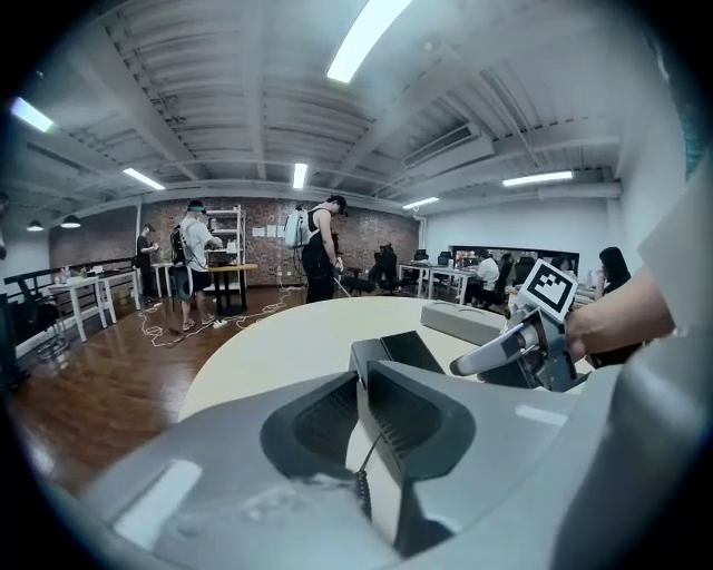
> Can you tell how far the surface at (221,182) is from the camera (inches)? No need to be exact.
110
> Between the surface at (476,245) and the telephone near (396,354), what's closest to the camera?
telephone near (396,354)
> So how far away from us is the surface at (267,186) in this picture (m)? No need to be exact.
3.63
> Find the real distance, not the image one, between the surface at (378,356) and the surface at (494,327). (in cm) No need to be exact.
34
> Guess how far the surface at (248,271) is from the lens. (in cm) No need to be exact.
378
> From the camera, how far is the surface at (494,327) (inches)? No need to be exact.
14
